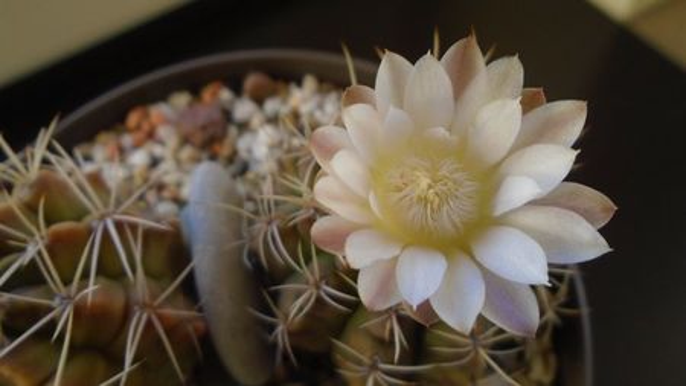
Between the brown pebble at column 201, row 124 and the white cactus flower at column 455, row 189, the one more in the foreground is the white cactus flower.
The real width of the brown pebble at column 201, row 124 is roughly 1cm.
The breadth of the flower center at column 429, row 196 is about 2cm.
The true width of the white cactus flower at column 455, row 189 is 4cm.
